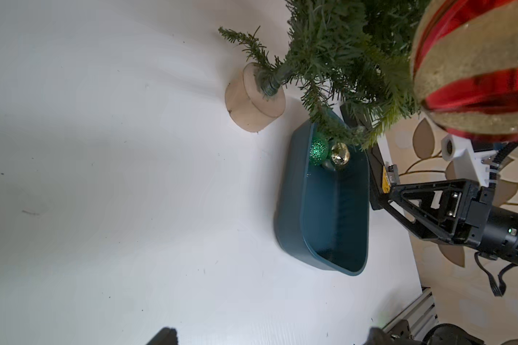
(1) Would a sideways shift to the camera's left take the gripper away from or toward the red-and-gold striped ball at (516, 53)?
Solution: away from
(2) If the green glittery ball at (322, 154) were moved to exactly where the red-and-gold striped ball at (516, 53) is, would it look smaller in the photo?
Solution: no
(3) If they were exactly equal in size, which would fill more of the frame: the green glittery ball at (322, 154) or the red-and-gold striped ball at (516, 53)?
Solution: the red-and-gold striped ball
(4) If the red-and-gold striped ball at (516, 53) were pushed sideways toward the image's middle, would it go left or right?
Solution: left
